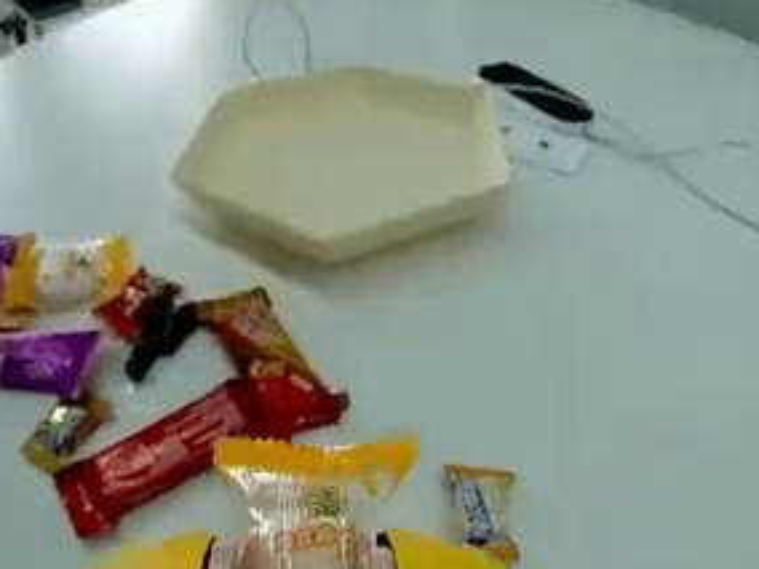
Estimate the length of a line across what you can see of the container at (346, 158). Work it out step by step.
Physical size ≈ 20.2 cm
Opposite edges: (179, 190), (501, 140)
Size in pixels = √((501 - 179)² + (190 - 140)²) = 326 px
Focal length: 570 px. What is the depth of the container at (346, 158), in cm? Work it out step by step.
Depth = focal length × physical size / size in pixels = 570 × 20.2 / 326 = 35.3 cm
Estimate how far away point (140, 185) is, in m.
0.384
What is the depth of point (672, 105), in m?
0.439
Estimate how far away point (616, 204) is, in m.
0.330
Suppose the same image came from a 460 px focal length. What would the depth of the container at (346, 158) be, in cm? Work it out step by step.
Depth = focal length × physical size / size in pixels = 460 × 20.2 / 326 = 28.5 cm
